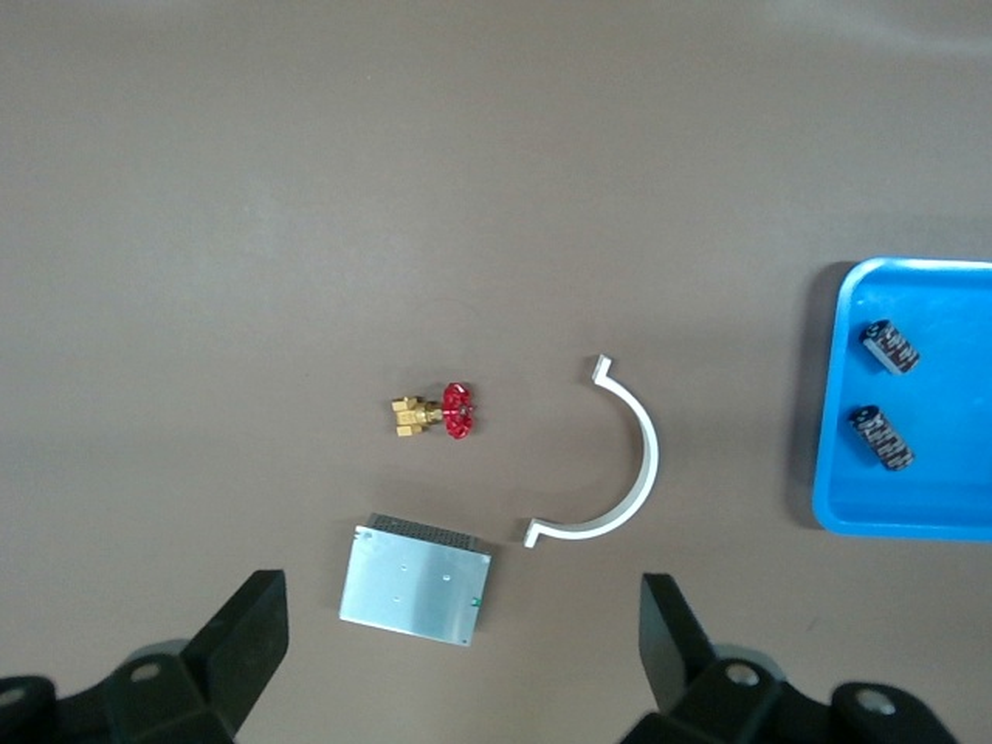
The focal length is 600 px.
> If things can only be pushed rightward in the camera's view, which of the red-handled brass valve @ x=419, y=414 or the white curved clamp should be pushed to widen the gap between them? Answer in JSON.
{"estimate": "the white curved clamp"}
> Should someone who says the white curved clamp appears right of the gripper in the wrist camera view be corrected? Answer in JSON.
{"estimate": "no"}
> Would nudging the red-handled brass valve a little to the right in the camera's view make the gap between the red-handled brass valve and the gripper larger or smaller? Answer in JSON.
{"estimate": "smaller"}
